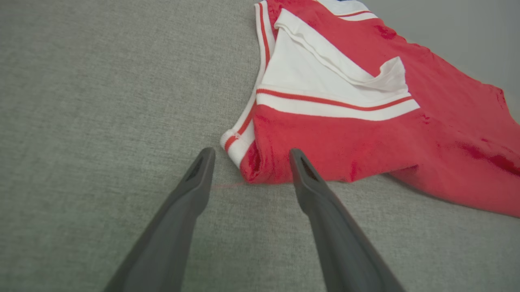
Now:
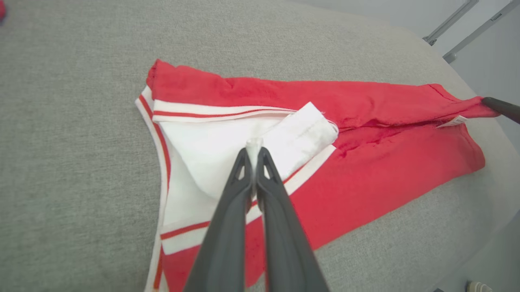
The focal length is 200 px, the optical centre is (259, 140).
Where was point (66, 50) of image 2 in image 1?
[146, 25]
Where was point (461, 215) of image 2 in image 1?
out of view
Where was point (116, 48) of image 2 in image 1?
[202, 37]
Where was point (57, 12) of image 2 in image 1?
out of view
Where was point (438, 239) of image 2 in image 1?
out of view
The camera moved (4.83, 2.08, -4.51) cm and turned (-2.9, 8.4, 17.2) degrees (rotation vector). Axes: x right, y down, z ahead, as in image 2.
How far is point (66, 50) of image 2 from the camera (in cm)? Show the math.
In image 1: (146, 25)
Lens distortion: too large to triangulate
Depth by eye ≈ 17.5 cm
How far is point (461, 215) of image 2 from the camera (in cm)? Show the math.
In image 1: out of view, so can't triangulate
Depth by eye ≈ 23.8 cm
